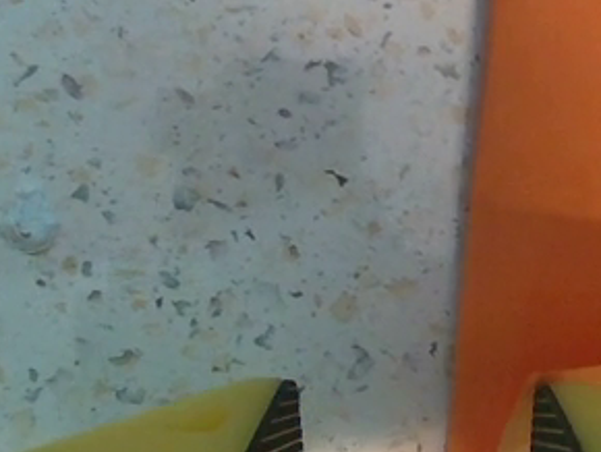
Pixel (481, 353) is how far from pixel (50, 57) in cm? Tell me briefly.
From pixel (50, 57) to pixel (481, 353) it is 7.6 cm.

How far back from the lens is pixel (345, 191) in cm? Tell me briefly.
Relative to the camera, pixel (345, 191) sits at a depth of 11.9 cm.

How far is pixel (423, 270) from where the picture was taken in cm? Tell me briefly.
The z-distance from the camera to pixel (423, 270) is 12.1 cm.

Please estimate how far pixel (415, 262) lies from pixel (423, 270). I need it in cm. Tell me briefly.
The distance of pixel (415, 262) from pixel (423, 270) is about 0.2 cm.

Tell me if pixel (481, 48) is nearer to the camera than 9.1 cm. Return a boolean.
False

